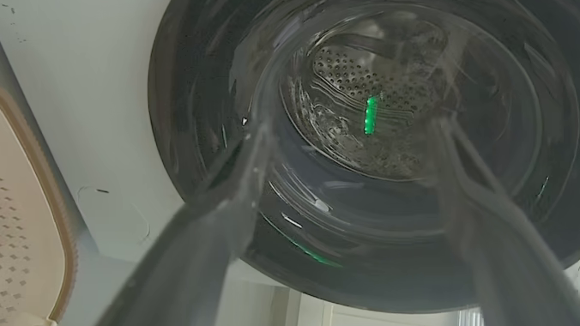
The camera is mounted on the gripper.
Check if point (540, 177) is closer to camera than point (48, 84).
yes
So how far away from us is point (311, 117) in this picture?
51.4 centimeters
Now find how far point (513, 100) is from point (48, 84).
53.9 centimeters
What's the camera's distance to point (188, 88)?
44.3 centimeters
